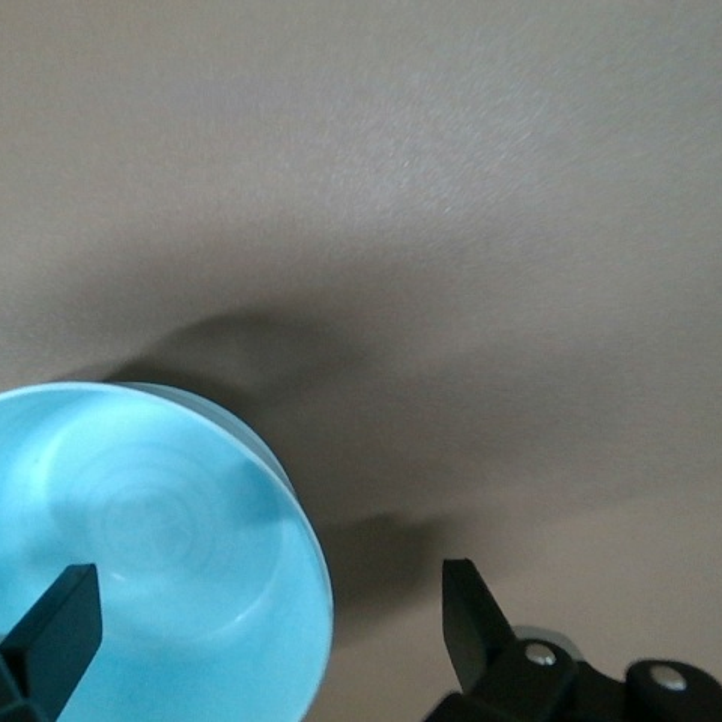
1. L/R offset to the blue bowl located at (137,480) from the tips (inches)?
1.7 inches to the left
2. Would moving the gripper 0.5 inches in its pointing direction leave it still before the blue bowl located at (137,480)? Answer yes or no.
Yes
